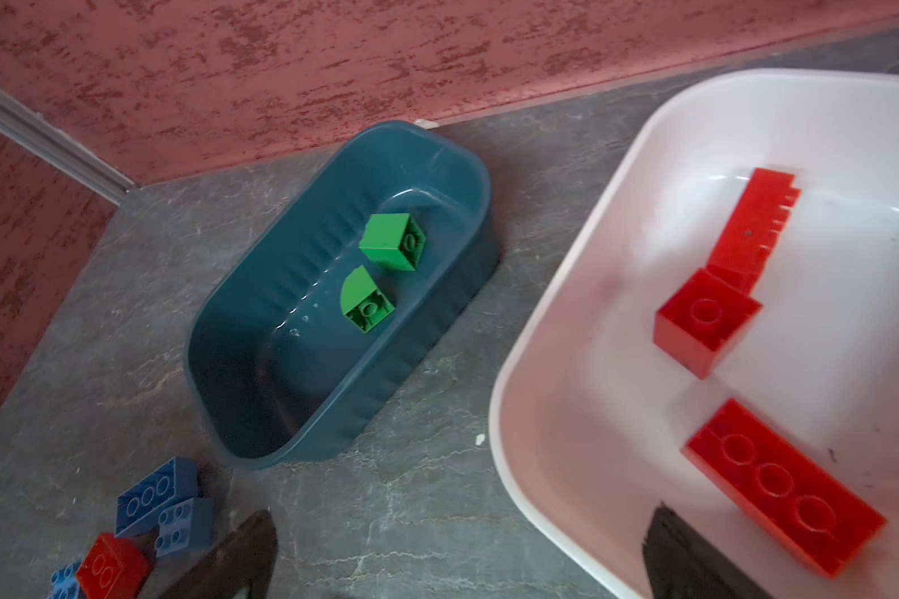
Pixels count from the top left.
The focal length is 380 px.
Operator: Quick check: how far is the dark teal plastic tub at (246, 371) from the white plastic tub at (564, 284)? Roughly is fine.
Robot: 271 millimetres
Operator: What's the real length of the dark teal plastic tub at (246, 371), longest dimension? Roughly is fine.
Robot: 242 millimetres
Operator: Which has the larger depth value, the dark teal plastic tub at (246, 371) or the white plastic tub at (564, 284)?
Robot: the dark teal plastic tub
